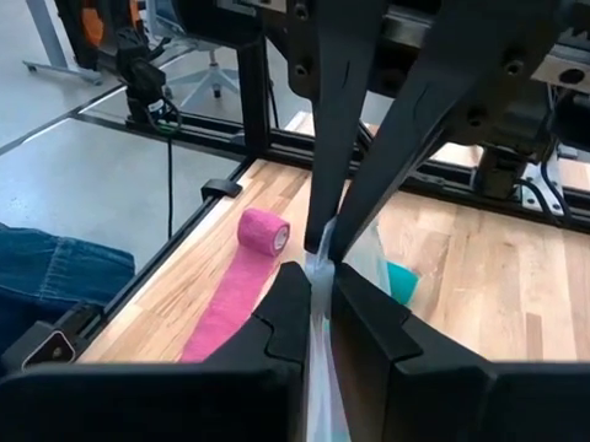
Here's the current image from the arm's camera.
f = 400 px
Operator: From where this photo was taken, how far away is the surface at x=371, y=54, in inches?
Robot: 4.3 in
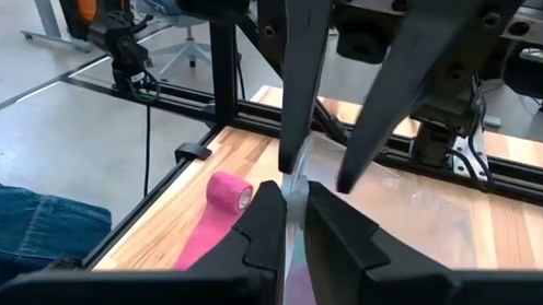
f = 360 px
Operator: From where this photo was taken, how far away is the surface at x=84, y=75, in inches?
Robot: 95.6 in
